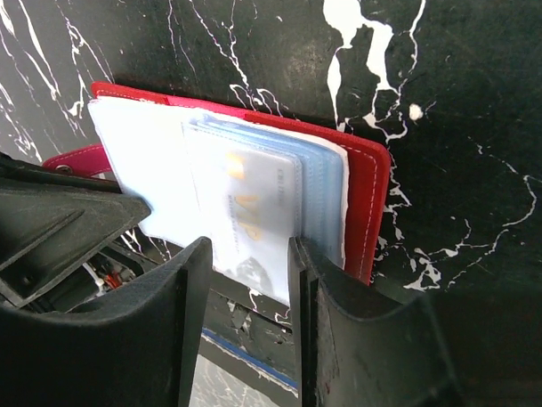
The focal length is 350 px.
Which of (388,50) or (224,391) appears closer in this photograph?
(388,50)

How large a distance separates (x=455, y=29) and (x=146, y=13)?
11.6cm

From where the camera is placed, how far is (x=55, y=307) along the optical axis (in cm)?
33.7

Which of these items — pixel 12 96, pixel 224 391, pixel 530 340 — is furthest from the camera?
pixel 224 391

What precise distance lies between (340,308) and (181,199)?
0.13 meters

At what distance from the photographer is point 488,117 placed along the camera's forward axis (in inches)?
3.62

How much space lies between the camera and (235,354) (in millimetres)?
296

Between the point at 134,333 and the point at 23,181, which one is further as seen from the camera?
the point at 23,181

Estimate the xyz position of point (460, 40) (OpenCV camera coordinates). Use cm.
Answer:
(4.7, -4.0, 8.6)

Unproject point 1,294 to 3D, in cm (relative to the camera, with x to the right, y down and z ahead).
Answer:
(-13.6, 4.6, 17.4)

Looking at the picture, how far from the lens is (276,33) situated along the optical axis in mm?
113

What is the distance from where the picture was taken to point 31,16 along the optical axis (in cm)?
19.2

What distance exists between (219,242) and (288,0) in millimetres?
118

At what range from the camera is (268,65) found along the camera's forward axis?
0.400ft

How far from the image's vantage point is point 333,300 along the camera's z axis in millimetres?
77

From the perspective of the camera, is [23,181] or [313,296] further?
[23,181]

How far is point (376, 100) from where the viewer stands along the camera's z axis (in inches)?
4.21

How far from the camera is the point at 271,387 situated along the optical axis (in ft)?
0.94

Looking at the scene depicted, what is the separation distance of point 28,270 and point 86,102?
0.10 metres

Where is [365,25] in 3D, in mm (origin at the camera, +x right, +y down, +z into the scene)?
(26, -49, 97)

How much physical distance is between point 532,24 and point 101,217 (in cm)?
19.8

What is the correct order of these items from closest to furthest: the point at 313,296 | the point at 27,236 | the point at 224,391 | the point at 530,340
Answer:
the point at 530,340 → the point at 313,296 → the point at 27,236 → the point at 224,391

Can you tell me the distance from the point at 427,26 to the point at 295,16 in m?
0.04
